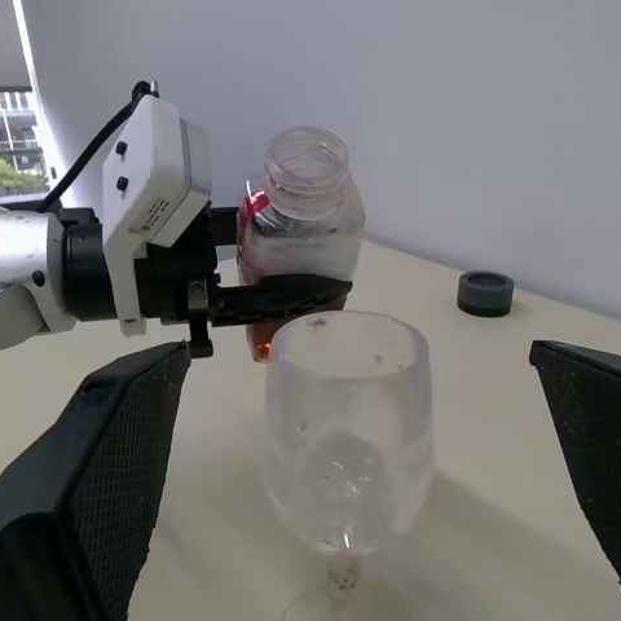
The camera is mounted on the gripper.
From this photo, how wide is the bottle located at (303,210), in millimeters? About 55 millimeters.
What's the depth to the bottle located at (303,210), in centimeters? About 22.0 centimeters.
